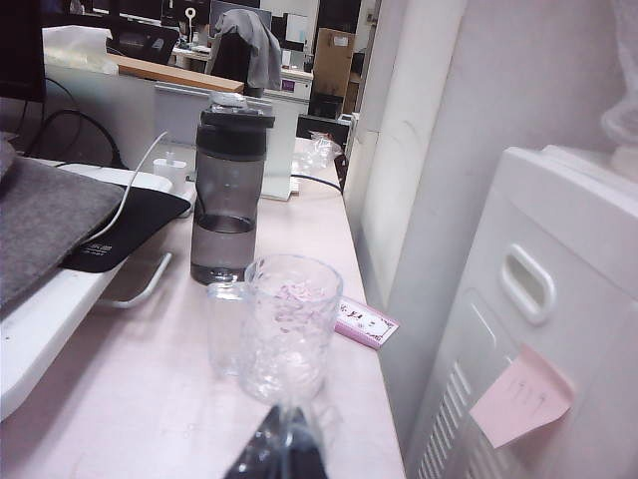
> Need the camera-distance difference: pixel <266, 231> minus pixel <454, 115>. Report lengths in mm. Answer in a sentence.
Measured from the camera, pixel <266, 231> sits behind pixel <454, 115> by 209 millimeters.
> Estimate depth: pixel <229, 352>. Report lengths in mm. Answer in a sentence.
Along the camera's viewing axis, pixel <229, 352> is 382 millimeters out.
> Which is closest to the camera between the mug at <284, 323> and pixel <145, 119>? Answer in a sentence.
From the camera's viewpoint, the closer of the mug at <284, 323> and pixel <145, 119> is the mug at <284, 323>.
> Looking at this photo, would you say pixel <388, 239> is nearer to the camera than the pink card at <365, 322>? (yes/no)
no
